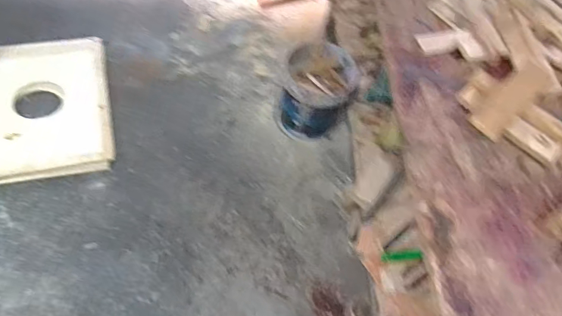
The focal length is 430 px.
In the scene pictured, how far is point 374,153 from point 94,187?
38.75 inches

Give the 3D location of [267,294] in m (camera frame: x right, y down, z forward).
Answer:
(-0.047, 0.452, 1.418)

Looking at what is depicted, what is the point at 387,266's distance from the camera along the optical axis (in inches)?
49.84

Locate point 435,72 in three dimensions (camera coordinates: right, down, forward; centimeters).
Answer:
(38.2, -21.2, 105.1)

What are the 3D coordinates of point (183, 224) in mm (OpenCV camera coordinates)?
(-339, 232, 1487)

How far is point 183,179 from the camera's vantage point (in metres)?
1.56

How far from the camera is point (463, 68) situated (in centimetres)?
105.0

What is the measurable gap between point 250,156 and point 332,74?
447 millimetres

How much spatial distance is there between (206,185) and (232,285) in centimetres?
36.8

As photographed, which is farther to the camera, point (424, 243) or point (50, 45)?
point (50, 45)

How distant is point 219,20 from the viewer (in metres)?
1.94

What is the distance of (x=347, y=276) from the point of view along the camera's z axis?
58.02 inches

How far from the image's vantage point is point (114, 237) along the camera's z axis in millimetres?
1431

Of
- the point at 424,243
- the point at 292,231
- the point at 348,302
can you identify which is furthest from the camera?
the point at 292,231

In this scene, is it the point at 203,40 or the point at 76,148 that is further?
the point at 203,40

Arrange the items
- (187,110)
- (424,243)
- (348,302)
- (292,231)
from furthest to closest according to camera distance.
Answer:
(187,110) > (292,231) > (348,302) > (424,243)

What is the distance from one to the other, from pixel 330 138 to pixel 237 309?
0.74 meters

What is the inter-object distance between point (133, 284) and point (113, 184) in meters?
0.37

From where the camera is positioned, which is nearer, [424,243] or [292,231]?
[424,243]

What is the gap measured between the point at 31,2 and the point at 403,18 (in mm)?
1599

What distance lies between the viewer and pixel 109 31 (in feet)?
6.06

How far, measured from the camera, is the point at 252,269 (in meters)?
1.45

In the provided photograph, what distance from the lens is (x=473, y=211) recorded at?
840mm
